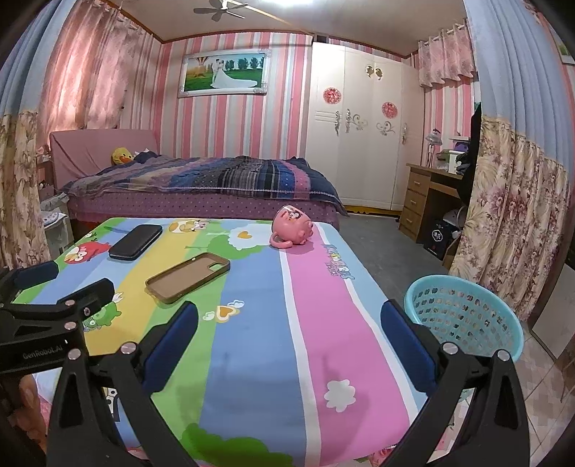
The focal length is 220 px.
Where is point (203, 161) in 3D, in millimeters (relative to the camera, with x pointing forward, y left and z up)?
(2182, 892, 764)

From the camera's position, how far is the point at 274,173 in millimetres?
1284

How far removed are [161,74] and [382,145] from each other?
3.420 m

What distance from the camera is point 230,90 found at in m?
2.612

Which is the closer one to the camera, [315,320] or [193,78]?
[315,320]

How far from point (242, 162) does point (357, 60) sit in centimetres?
193.3

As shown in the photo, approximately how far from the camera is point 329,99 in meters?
2.230

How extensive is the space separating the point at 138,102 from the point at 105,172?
1.464 meters

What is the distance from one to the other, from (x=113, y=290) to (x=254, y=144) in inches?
123.09

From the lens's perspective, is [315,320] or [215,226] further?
[215,226]

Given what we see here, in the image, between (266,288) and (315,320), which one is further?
(266,288)

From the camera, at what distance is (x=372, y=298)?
0.335 m

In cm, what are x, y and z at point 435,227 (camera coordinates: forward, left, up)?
(170.2, -133.6, 5.4)

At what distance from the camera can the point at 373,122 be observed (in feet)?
7.644

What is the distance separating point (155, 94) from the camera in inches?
98.75

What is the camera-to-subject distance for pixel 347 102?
7.363 ft

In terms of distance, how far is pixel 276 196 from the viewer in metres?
1.213
